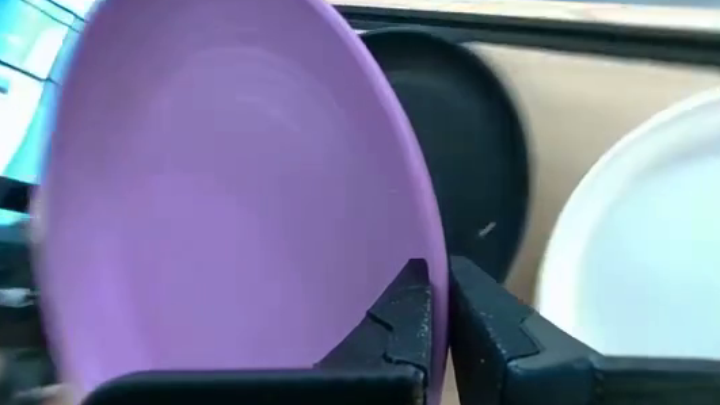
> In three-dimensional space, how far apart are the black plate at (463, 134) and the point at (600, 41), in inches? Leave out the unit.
3.5
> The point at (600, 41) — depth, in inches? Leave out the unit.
8.9
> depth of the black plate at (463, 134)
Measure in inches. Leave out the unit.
9.4
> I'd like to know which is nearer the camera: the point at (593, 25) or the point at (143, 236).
point at (143, 236)
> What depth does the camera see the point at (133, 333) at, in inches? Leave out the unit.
7.4
